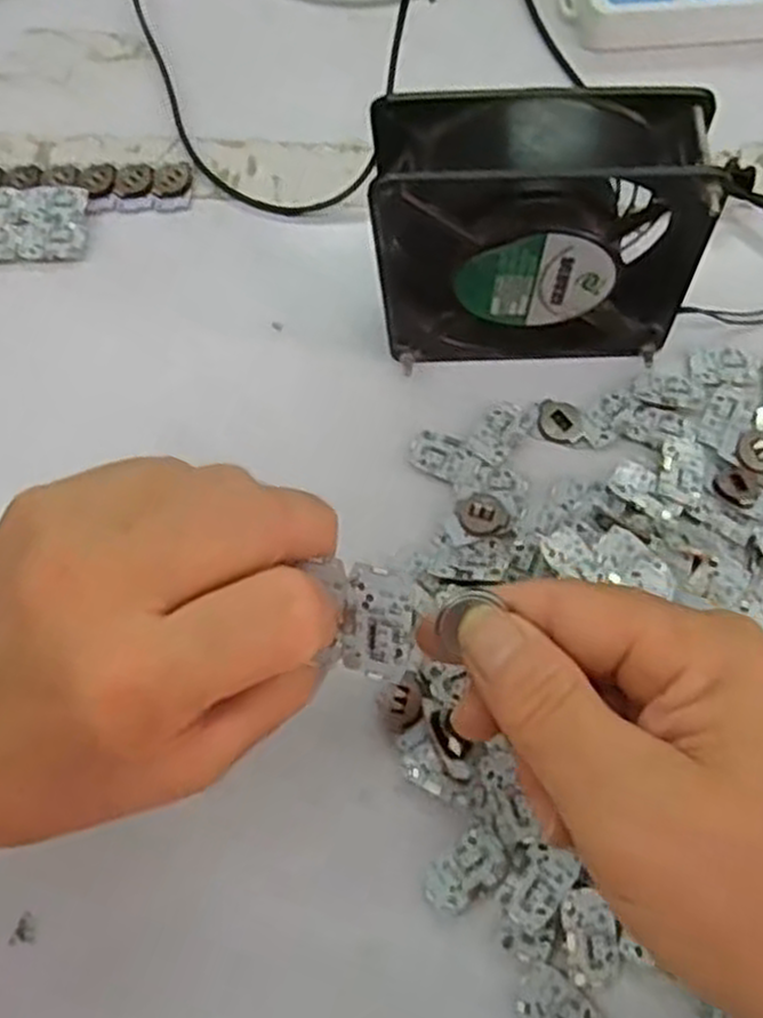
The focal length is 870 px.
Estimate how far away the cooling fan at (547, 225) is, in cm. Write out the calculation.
Endpoints: (368, 206), (724, 206)
True size ~ 13.9 cm
Size in pixels = 724 - 368 = 356 px
Distance from the camera = focal length * true size / size in pixels = 870 * 13.9 / 356 = 34.0 cm
